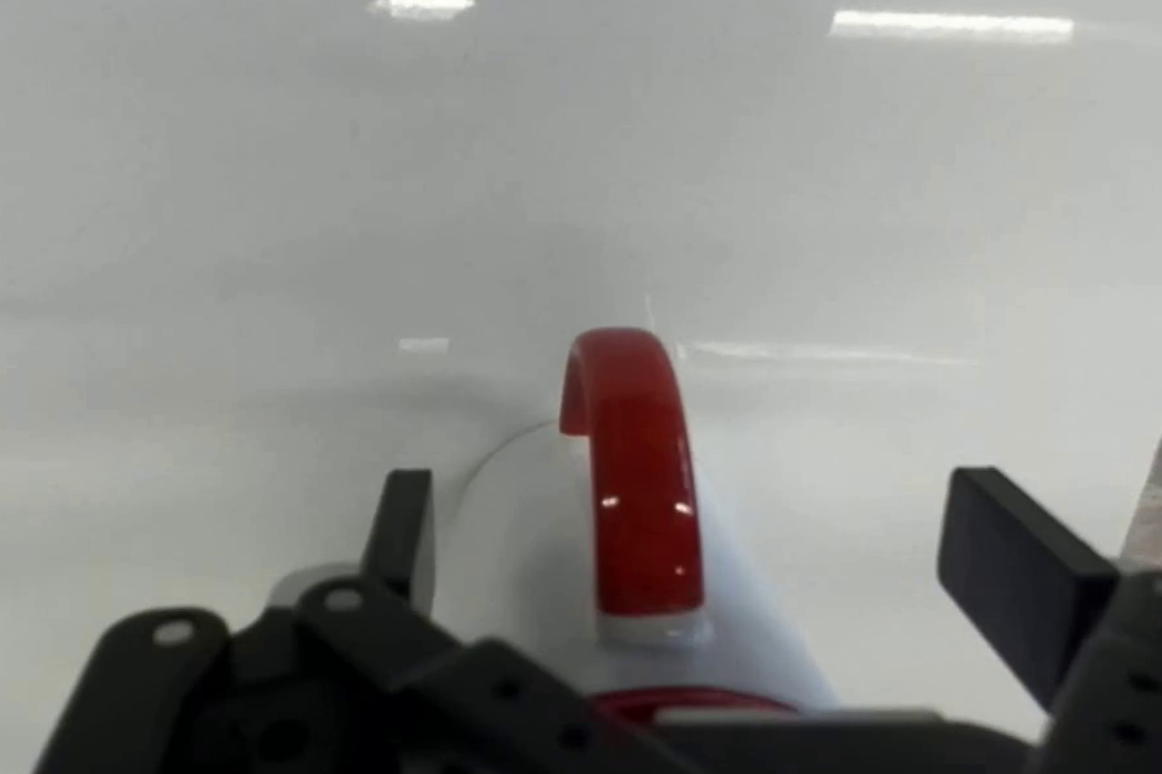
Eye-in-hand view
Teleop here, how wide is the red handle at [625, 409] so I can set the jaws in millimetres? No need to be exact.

approximately 16 millimetres

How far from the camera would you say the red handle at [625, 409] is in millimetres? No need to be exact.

approximately 161 millimetres

